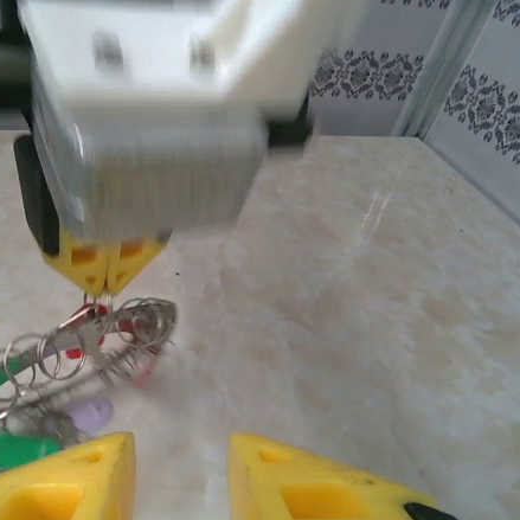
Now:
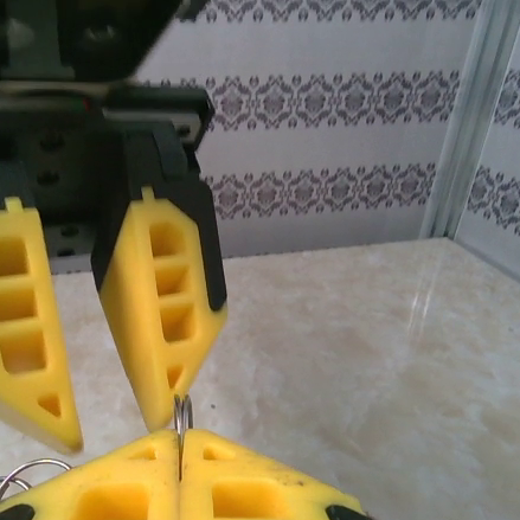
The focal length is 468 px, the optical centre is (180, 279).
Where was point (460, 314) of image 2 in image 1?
[418, 211]
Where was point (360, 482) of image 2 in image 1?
[308, 350]
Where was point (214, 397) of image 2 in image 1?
[179, 266]
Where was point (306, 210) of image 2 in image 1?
hidden
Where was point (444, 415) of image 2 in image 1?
[390, 299]
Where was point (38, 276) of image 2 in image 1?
moved
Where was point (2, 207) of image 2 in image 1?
moved
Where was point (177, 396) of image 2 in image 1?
moved
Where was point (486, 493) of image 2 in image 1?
[414, 365]
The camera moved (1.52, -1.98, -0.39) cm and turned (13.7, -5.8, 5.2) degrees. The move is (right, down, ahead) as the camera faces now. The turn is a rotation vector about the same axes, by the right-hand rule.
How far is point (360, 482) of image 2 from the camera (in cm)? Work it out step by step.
Same point in image 1: (308, 350)
Lens distortion: small
Without the rotation = (308, 350) rotated by (-13.7, 5.8, -5.2) degrees = (383, 460)
Parallax in x = 383 - 360 = 23 px
Pixels from centre = 383 - 180 = 203 px
Depth = (focal length × move right - pixels from centre × move ahead) / parallax = (468 × 1.52 - 203 × (-0.39)) / 23 = (711.36 - (-79.17)) / 23 = 790.53 / 23 = 34.4 cm
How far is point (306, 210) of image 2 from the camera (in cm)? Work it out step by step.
Same point in image 1: hidden, so can't triangulate
Depth by eye ≈ 73.2 cm
